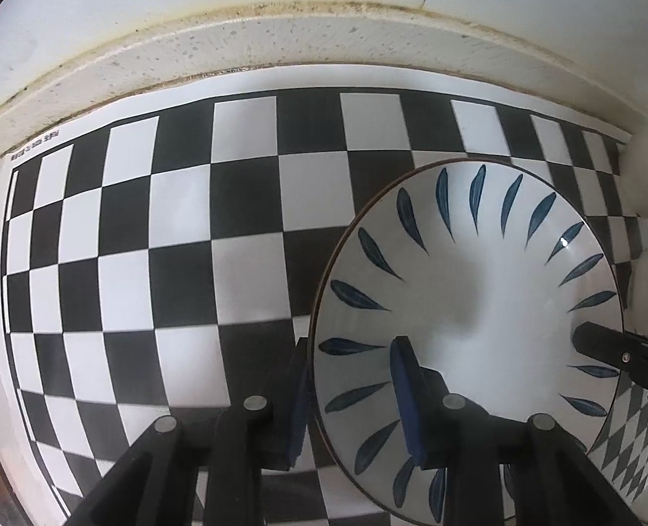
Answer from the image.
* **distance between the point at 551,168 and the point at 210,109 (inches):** 9.7
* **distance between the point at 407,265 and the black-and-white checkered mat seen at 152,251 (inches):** 5.2
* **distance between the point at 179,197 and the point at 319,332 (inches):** 4.1
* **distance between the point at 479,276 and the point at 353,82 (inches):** 5.6
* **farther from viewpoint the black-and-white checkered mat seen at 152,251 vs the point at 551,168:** point at 551,168
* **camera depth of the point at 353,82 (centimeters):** 16.8
